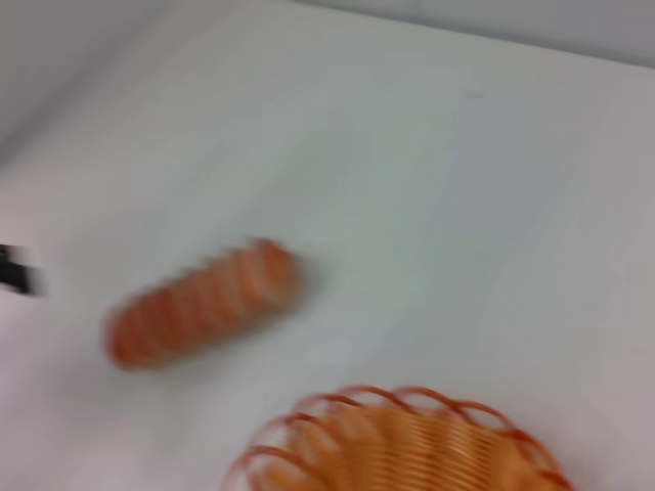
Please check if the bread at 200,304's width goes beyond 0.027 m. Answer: yes
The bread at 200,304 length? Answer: It comes to about 14.2 cm.
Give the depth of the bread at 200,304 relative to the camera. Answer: The bread at 200,304 sits about 40.3 cm away.
